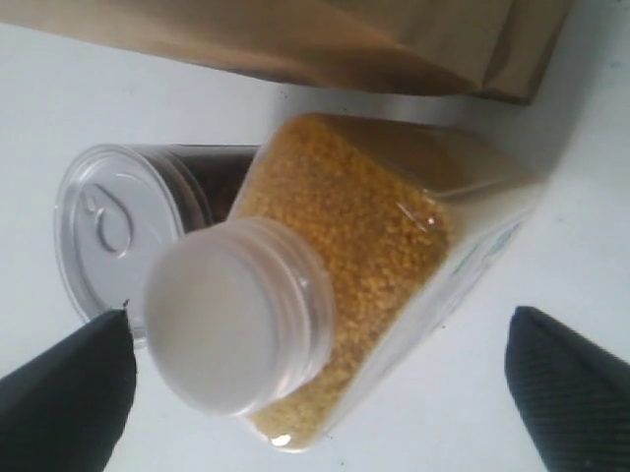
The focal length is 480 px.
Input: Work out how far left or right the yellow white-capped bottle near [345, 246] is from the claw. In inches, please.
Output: right by 0.2
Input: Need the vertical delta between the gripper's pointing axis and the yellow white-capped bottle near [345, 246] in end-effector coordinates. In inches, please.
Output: up by 1.1
